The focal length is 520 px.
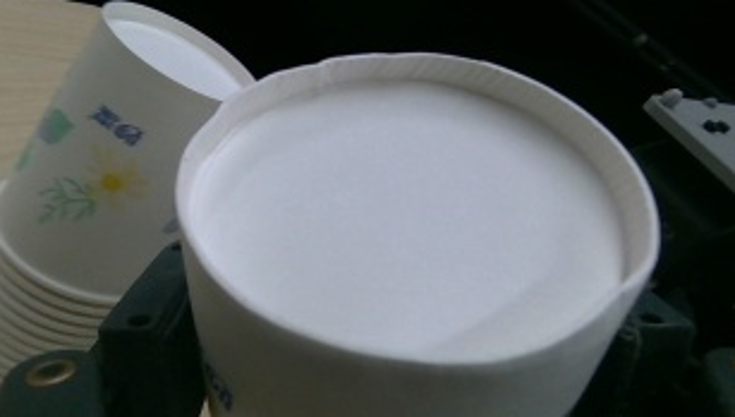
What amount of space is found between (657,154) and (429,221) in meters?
0.167

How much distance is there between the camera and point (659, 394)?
0.241 feet

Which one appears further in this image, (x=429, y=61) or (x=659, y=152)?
(x=659, y=152)

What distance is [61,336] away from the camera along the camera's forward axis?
0.170 metres

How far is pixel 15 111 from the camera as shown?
1.197ft

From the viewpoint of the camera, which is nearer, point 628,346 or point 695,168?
point 628,346

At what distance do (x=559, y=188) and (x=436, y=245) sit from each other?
0.81 inches

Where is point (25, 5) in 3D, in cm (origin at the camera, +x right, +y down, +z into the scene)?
(-33.6, -20.0, 49.0)

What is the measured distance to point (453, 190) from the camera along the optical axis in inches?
2.74

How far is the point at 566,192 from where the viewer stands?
7.1cm

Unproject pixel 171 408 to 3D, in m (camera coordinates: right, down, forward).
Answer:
(-0.028, 0.028, 0.070)

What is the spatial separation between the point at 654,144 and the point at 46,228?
213 mm

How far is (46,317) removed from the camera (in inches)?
6.50

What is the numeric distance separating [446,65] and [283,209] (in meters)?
0.037

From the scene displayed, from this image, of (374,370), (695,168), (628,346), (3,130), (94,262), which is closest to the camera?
(374,370)

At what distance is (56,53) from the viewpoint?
462mm

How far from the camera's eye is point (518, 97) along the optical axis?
0.083 meters

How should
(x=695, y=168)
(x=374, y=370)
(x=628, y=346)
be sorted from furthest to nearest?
(x=695, y=168), (x=628, y=346), (x=374, y=370)

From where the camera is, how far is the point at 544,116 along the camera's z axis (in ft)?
0.266

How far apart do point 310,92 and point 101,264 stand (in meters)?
0.118

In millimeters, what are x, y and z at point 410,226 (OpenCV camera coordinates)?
(5, 2, 65)

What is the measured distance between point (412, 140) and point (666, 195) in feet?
0.500
